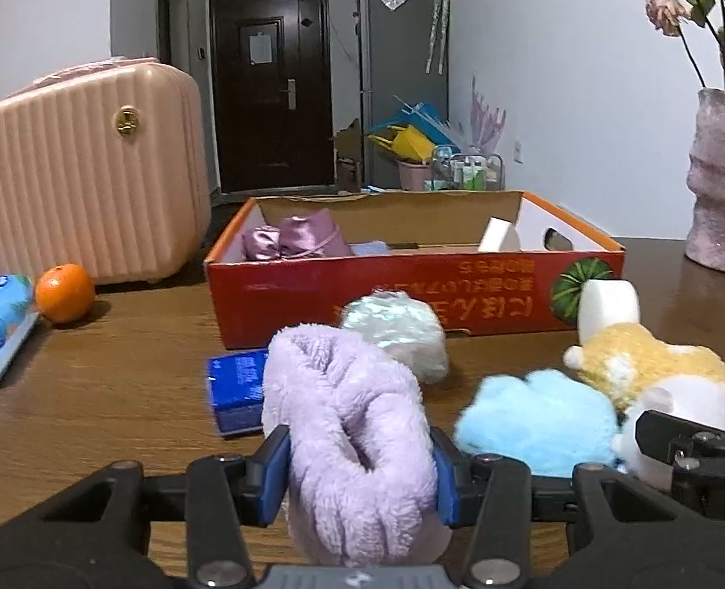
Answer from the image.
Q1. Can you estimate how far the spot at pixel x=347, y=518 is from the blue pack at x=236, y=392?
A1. 16 cm

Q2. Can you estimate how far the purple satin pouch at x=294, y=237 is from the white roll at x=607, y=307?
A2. 25 cm

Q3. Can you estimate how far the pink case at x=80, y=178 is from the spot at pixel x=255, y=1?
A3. 455 cm

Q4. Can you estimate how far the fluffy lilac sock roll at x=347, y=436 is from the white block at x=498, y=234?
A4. 31 cm

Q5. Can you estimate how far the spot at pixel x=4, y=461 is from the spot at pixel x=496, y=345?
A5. 36 cm

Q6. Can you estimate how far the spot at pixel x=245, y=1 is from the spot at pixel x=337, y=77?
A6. 125 cm

